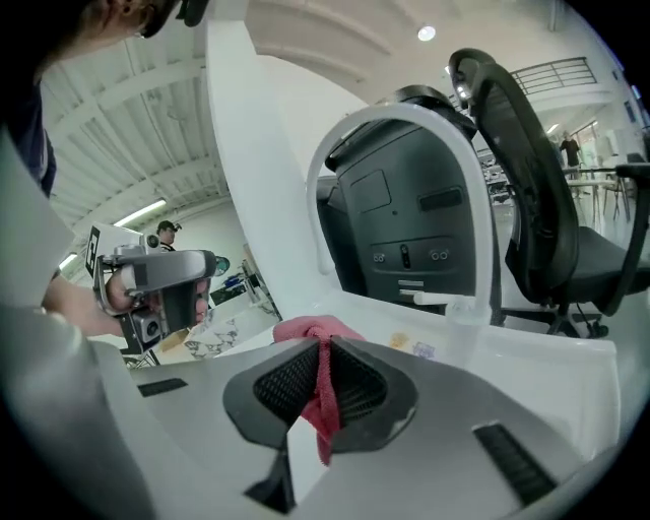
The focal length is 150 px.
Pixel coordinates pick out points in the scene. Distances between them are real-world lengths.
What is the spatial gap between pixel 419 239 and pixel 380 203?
180 millimetres

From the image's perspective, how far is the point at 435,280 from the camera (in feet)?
1.46

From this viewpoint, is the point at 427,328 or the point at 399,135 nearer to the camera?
the point at 427,328

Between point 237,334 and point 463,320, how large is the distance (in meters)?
0.79

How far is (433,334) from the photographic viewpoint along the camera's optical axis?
24.0 cm

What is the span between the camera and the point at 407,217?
444 mm

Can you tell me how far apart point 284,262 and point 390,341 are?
0.37 m

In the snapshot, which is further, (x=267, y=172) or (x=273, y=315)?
(x=273, y=315)

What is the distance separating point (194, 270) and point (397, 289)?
620 millimetres

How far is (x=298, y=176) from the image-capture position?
1.643ft

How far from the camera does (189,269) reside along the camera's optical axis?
0.344 ft

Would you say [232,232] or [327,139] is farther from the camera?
[232,232]

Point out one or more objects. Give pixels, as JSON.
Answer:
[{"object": "black office chair", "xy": [548, 182]}]

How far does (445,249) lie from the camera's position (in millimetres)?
391

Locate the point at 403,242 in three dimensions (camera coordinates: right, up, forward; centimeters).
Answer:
(26.4, 6.7, 48.8)

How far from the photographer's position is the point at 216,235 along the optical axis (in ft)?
9.74

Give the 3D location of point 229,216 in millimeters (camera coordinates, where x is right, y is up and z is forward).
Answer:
(-2214, 1032, 3093)

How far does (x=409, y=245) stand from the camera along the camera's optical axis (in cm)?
47.4
